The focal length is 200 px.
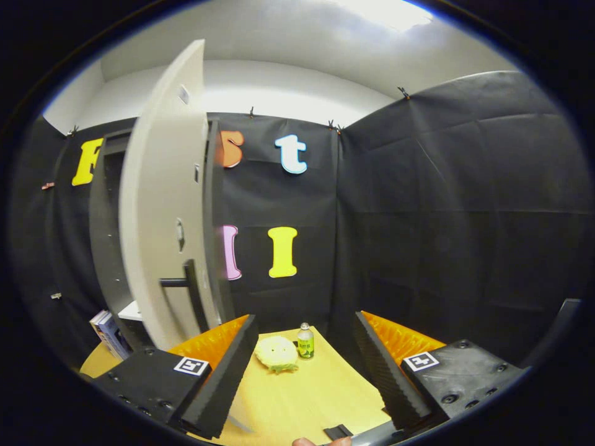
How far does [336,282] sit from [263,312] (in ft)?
1.74

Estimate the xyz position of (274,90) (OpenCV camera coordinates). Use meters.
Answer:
(-0.173, -1.065, 1.121)

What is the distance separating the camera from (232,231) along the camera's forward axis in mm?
1062

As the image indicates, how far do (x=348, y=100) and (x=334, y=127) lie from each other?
1.346 feet

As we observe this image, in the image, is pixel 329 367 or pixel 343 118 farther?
pixel 343 118

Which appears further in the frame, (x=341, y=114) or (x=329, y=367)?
(x=341, y=114)

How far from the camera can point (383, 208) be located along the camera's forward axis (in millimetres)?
954

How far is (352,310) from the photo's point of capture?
1.16 meters

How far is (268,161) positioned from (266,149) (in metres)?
0.09

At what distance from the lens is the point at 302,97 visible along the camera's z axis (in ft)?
3.94

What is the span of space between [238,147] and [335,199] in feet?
2.30

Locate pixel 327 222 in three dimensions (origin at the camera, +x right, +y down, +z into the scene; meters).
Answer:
(0.188, -0.003, 1.266)

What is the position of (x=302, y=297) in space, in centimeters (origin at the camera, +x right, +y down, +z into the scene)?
(2.7, 54.9, 122.5)

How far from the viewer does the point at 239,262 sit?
1.08 metres

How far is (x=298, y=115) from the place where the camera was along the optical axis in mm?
1191

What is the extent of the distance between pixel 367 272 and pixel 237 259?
0.73 m

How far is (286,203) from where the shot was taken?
3.834 ft

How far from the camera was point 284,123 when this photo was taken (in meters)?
1.14

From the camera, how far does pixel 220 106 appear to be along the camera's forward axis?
1.01 metres

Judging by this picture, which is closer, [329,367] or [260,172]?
[329,367]

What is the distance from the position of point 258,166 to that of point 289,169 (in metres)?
0.18
